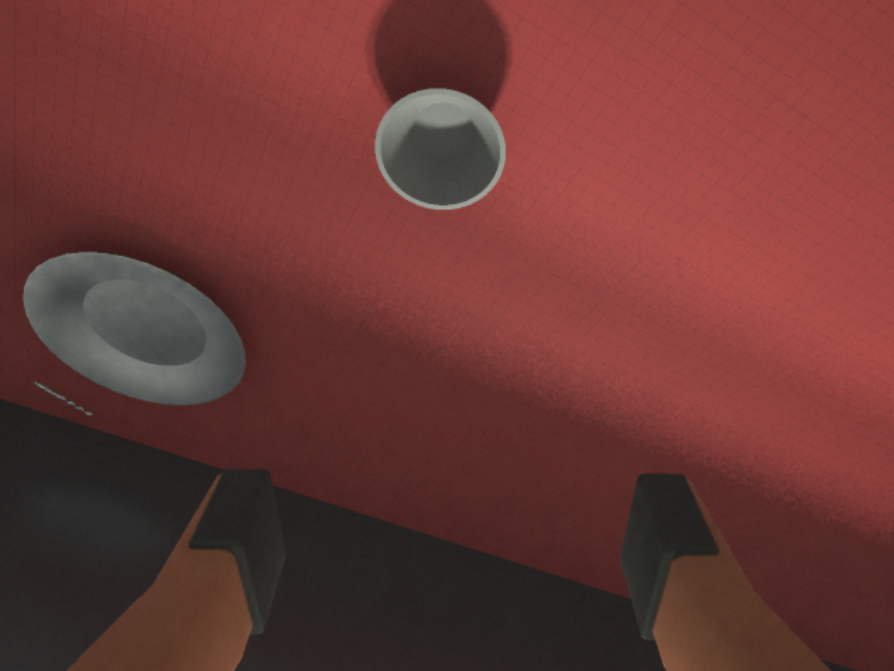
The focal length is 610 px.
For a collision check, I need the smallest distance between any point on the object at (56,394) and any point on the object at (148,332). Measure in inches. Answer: 3.3 inches
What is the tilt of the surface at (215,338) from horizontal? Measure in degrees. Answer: 23°
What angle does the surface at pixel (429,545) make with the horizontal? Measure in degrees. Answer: 90°
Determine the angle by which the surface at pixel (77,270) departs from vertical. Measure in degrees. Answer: 67°
